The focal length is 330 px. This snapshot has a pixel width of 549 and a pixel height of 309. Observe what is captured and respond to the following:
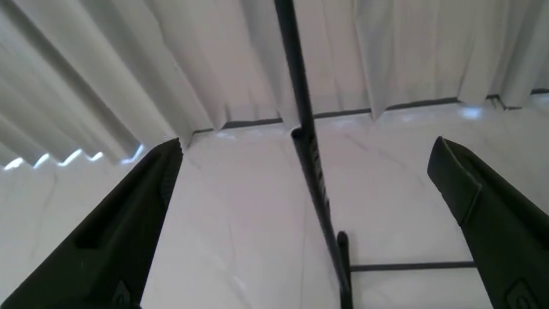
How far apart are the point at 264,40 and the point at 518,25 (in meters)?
0.860

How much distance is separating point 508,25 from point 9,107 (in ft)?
6.676

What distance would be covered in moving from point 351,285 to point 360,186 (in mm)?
370

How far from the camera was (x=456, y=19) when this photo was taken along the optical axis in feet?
3.583

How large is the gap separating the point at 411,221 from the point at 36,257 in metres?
1.518

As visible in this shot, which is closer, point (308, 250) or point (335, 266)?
point (335, 266)

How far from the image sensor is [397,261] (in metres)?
1.025

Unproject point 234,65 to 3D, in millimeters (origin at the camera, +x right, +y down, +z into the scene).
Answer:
(-159, -356, 1305)

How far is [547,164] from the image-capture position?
3.608ft

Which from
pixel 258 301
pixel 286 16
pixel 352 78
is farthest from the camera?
pixel 352 78

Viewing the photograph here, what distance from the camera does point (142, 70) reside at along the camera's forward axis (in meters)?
1.282

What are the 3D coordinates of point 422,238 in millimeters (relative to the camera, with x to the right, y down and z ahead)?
(488, 277, 1051)

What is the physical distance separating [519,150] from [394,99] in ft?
1.624

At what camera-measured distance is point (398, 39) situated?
1175mm

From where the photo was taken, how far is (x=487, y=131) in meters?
1.234

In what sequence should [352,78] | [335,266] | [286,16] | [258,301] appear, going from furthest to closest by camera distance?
[352,78] > [258,301] > [335,266] > [286,16]

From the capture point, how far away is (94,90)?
1.304m

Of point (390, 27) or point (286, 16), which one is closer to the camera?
point (286, 16)

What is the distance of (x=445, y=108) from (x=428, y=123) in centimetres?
10.8

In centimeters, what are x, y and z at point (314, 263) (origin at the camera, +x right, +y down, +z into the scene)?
(13.5, 36.8, 108.5)

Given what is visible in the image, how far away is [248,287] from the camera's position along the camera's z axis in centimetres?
108.7

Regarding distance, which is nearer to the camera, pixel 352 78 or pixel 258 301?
pixel 258 301

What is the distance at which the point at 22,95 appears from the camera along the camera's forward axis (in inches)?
55.92
